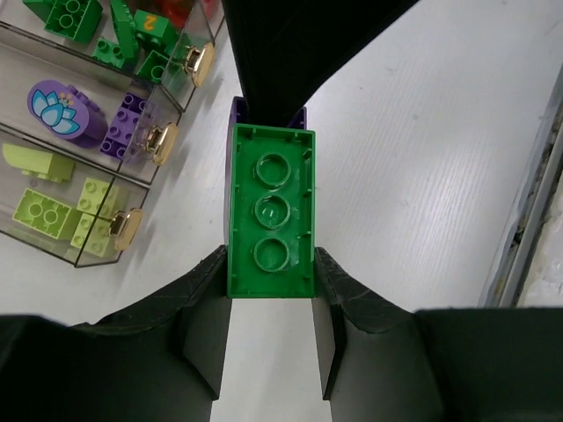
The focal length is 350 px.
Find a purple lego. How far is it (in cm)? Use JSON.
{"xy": [73, 118], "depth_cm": 30.6}
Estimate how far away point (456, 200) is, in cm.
32.6
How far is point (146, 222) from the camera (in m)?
0.331
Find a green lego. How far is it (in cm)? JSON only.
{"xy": [273, 164], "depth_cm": 13.1}
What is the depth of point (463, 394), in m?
0.030
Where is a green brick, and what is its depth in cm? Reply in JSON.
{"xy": [98, 245], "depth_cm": 28.3}
